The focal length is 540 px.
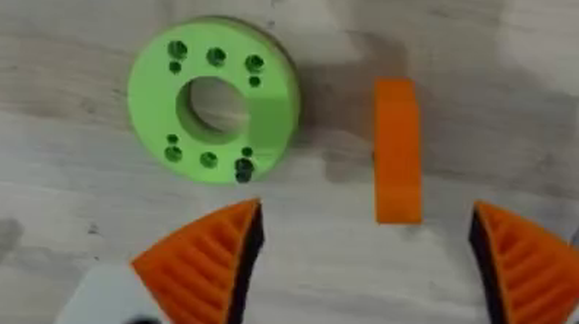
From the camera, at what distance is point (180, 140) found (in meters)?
0.293

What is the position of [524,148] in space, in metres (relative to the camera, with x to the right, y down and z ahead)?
(0.133, -0.008, 0.291)

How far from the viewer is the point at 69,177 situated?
0.335m

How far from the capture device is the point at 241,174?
0.942 feet

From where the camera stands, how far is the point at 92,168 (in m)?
0.330

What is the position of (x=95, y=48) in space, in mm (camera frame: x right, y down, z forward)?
(-101, -60, 299)

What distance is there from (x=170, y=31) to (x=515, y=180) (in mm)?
205

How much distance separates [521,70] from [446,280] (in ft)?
0.466

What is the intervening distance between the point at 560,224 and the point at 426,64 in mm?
131

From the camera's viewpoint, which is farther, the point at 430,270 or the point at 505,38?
the point at 430,270

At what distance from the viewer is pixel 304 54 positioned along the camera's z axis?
285mm

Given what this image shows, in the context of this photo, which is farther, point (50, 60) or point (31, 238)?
point (31, 238)

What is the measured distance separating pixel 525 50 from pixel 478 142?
55mm

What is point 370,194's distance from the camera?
31.5 cm

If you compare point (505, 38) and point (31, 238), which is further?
point (31, 238)

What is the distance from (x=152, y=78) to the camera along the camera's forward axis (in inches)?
11.04

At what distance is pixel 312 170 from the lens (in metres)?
0.313

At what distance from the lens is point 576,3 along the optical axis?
25.6 cm

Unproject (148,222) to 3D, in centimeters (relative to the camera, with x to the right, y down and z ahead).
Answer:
(-8.6, 3.8, 34.2)

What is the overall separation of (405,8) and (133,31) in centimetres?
14.1

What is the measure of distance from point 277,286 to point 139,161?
11.7 cm

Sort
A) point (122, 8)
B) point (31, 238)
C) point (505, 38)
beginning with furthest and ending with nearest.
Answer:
point (31, 238)
point (122, 8)
point (505, 38)

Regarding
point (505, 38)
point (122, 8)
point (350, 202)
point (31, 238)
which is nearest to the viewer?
point (505, 38)
